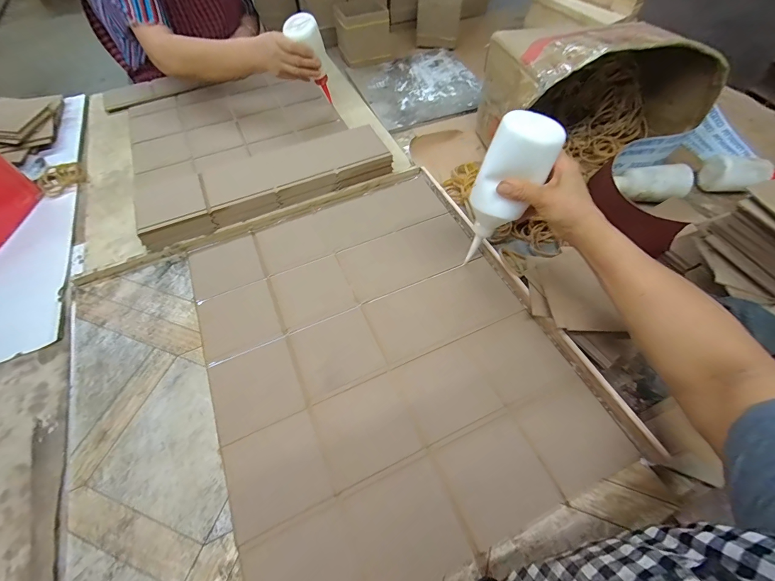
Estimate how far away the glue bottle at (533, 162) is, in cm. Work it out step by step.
Endpoints: (535, 112), (464, 264)
Real span ≈ 21.6 cm
Span in pixels = √((535 − 464)² + (264 − 112)²) = 168 px
Focal length ≈ 330 px
Distance from the camera = focal length × real span / span in pixels = 330 × 21.6 / 168 = 42.4 cm
